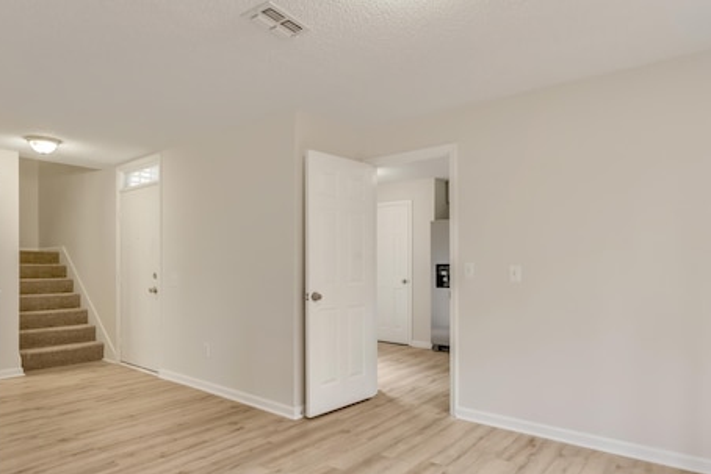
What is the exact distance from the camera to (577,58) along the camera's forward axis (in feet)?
8.99

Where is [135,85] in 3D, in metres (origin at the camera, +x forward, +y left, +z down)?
(3.04, 1.47, -1.00)

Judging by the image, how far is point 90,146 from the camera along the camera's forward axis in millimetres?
4521

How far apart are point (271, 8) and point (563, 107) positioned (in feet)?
6.60

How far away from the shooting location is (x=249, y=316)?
3804mm

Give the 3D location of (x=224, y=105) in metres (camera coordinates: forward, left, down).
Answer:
(3.48, 1.00, -0.99)

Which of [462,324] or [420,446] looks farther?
[462,324]

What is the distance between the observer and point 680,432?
2632 mm

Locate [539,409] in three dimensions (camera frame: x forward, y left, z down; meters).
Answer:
(3.10, -1.25, 1.18)

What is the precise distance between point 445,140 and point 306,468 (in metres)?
2.53

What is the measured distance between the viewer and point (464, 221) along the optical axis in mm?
3490

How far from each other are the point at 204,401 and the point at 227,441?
101cm

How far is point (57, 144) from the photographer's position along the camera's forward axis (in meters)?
4.37

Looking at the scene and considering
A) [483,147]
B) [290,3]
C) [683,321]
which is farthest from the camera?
[483,147]

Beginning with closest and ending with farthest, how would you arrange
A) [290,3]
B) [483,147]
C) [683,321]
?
[290,3], [683,321], [483,147]

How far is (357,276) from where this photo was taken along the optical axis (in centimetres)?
389

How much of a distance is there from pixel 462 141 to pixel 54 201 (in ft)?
19.2

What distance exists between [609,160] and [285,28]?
82.8 inches

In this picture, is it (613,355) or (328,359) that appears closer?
(613,355)

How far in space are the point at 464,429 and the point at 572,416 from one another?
0.71 metres

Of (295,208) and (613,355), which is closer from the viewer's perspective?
(613,355)

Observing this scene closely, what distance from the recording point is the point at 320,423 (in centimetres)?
331

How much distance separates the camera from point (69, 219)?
20.1 feet
